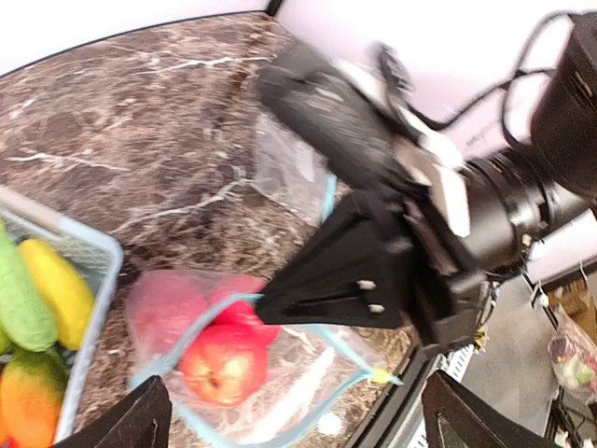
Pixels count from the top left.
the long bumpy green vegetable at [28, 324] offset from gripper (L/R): 192 mm to the left
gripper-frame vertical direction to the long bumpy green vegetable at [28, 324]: down
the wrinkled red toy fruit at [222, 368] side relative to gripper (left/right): left
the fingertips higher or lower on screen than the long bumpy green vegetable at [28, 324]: lower
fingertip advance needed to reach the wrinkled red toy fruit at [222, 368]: 89 mm
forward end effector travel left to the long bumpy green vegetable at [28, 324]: 62 mm
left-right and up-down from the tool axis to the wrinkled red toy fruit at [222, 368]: 52 mm to the left and 93 mm down
